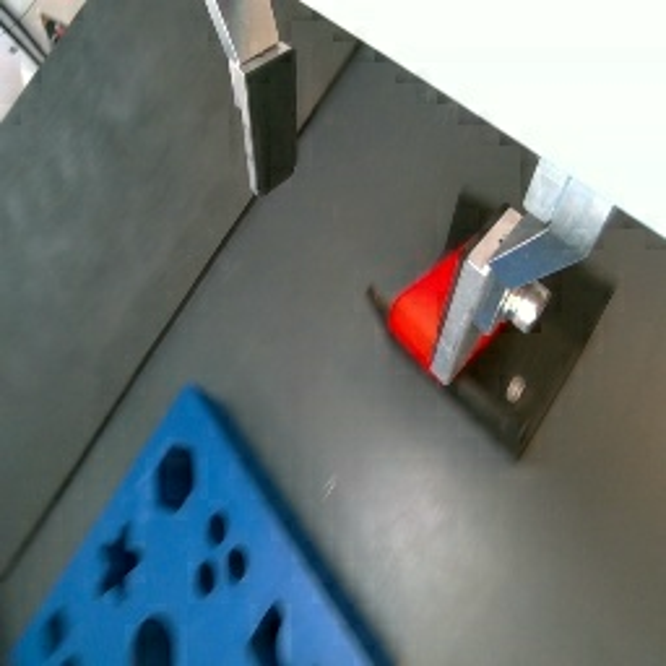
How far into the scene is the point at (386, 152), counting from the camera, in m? The depth is 0.409 m.
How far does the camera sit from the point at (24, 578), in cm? Its depth is about 42.6 cm.
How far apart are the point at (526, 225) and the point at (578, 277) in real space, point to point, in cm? About 21.7 cm, straight-line.
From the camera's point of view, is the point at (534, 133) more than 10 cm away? Nope.
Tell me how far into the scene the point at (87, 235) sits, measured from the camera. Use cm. 41.2 cm, roughly.
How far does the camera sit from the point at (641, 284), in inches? The point at (641, 284) sits about 11.4 in away.
